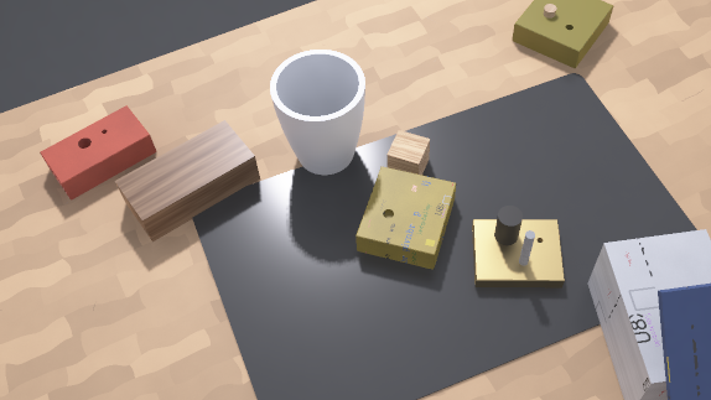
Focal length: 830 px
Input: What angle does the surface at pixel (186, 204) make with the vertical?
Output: 0°.
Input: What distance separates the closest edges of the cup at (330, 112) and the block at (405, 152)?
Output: 24 mm.
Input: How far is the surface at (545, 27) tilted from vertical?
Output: 89°.
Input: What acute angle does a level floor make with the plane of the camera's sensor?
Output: 34°.
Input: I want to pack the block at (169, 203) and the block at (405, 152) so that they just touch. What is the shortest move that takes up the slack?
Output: 97 mm.
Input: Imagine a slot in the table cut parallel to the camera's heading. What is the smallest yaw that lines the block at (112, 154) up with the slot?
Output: 57°.
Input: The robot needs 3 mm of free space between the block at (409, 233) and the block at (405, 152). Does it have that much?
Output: Yes.
